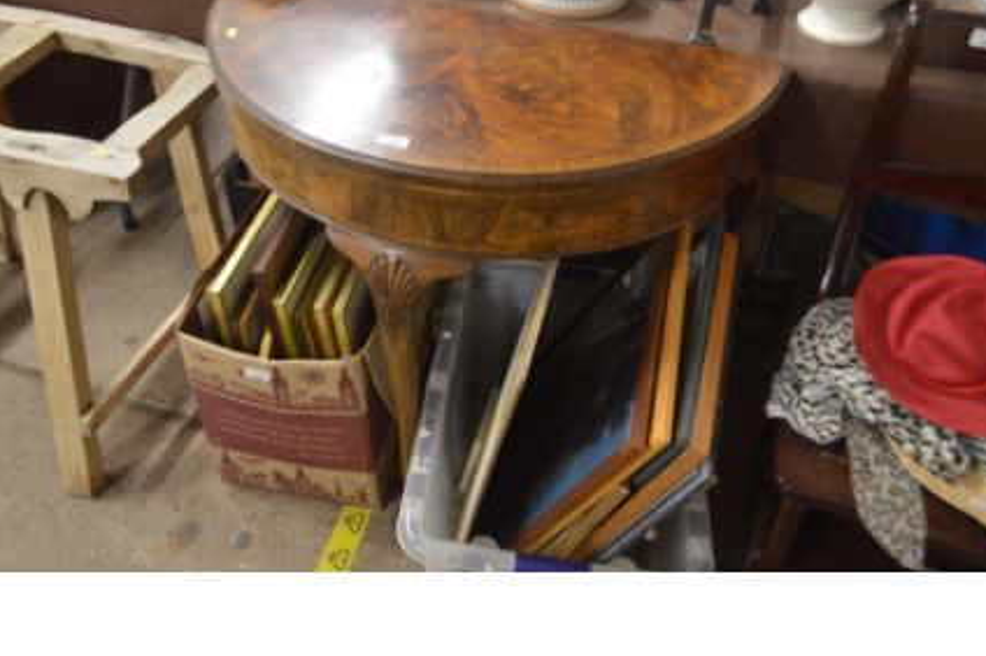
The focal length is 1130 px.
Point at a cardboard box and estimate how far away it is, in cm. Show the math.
Location: (289, 417)
Edges: (177, 338), (387, 482)
Span in the image = sqrt((387 - 177)^2 + (482 - 338)^2) = 255 px
Real span: about 41.9 cm
Distance = focal length * real span / span in the image = 1130 * 41.9 / 255 = 185.7 cm
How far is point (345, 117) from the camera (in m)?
1.506
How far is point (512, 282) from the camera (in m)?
2.093
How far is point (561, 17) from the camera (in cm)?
173.0
